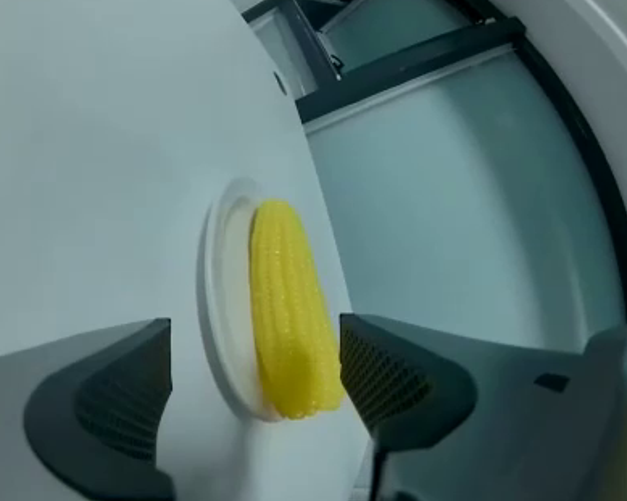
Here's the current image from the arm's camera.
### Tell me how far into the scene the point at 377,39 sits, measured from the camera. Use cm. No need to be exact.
102cm.

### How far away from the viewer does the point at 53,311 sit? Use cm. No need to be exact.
7cm.

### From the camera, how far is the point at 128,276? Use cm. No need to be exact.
11cm.

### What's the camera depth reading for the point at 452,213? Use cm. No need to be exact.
80cm.

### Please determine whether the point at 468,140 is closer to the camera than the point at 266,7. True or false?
True.

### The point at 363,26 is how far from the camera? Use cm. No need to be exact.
105cm.

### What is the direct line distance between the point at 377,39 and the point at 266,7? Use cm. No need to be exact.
72cm.

